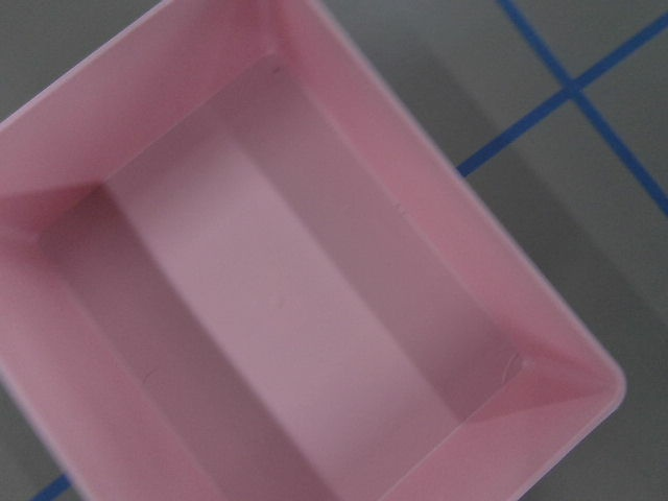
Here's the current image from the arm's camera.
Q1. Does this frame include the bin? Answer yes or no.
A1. yes

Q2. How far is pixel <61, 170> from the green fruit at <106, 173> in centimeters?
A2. I can't tell, because I don't see any green fruit.

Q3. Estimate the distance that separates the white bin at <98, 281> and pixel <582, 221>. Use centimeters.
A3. I don't see any white bin in this image.

